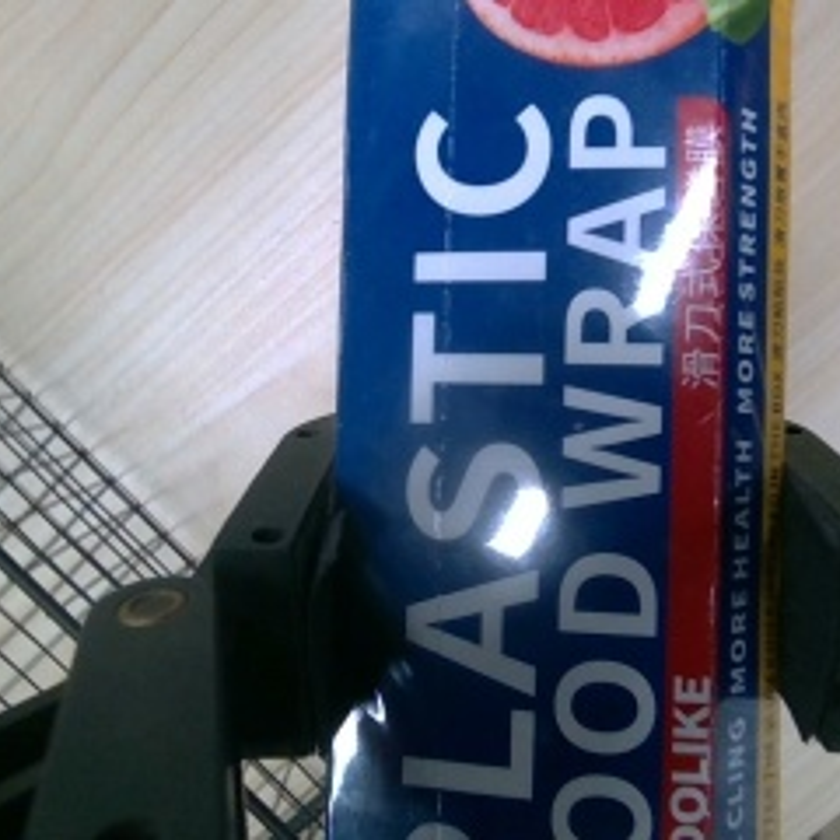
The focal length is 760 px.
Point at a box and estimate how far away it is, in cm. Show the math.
Location: (558, 463)
Endpoints: (341, 415), (778, 423)
Apparent span = √((778 - 341)² + (423 - 415)²) = 437 px
True span ≈ 4.7 cm
Distance = focal length · true span / apparent span = 760 · 4.7 / 437 = 8.2 cm
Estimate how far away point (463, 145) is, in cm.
8.2
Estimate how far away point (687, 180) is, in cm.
7.9
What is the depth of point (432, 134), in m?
0.083
